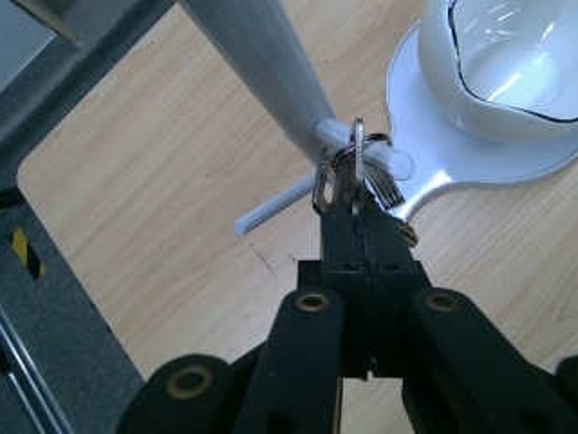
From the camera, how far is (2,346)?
112.2 centimetres

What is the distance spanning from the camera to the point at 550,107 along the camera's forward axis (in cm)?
27.3

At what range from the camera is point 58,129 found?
0.430 meters

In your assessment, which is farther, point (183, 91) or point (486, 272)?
point (183, 91)

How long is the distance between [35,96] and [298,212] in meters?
1.267

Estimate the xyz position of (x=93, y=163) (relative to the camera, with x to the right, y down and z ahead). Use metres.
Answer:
(-0.198, -0.054, 0.408)

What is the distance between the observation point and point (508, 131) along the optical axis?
0.235 meters

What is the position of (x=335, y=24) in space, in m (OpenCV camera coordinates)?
(0.043, -0.180, 0.362)

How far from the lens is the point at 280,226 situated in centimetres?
33.6

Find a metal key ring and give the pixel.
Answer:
(358, 136)

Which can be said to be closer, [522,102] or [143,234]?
[522,102]

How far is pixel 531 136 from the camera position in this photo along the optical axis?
0.235 metres

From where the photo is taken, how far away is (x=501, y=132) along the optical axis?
240mm

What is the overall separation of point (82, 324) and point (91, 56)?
79.1cm

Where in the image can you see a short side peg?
[378, 160]

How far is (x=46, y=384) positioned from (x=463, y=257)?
116.0cm

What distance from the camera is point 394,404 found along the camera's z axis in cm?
28.1

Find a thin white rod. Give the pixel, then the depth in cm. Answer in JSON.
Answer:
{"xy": [280, 199], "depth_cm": 17.6}

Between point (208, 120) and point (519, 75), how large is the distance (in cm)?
27.0

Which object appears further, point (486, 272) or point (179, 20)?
point (179, 20)
